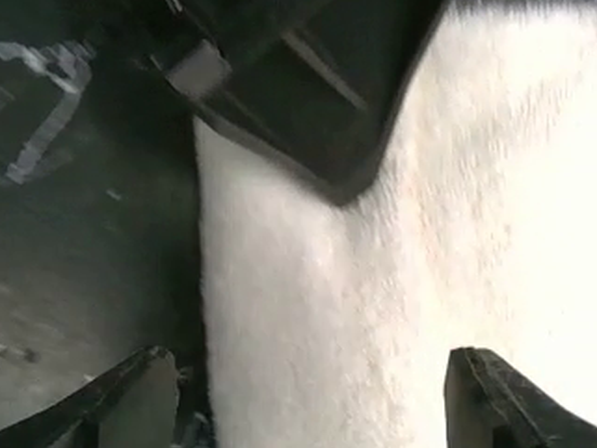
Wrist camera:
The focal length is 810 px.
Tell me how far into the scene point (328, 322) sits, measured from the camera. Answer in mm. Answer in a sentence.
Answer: It's roughly 215mm from the lens.
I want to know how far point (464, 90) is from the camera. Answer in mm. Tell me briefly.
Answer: Roughly 224mm.
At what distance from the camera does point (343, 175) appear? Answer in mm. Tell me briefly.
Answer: About 203mm from the camera.
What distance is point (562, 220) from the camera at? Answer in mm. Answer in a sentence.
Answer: The depth is 227mm.
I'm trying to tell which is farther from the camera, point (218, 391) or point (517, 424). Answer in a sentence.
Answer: Point (218, 391) is more distant.
